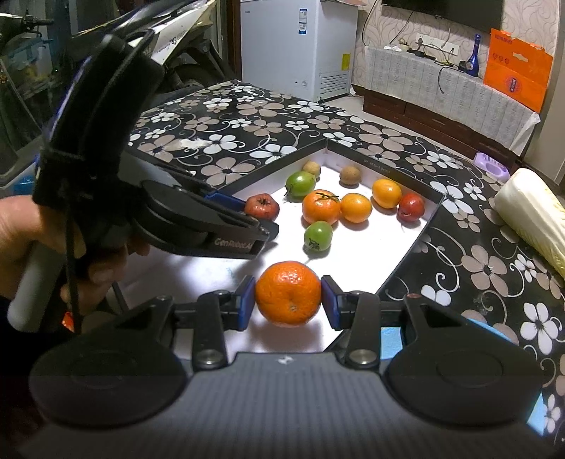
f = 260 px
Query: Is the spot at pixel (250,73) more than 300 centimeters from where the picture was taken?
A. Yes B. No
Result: B
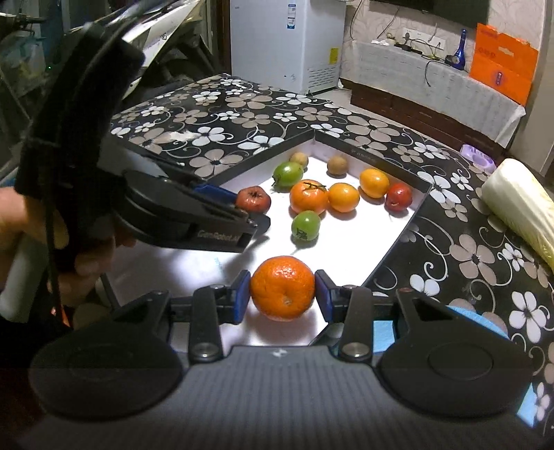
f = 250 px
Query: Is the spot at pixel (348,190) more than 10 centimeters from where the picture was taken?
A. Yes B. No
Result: A
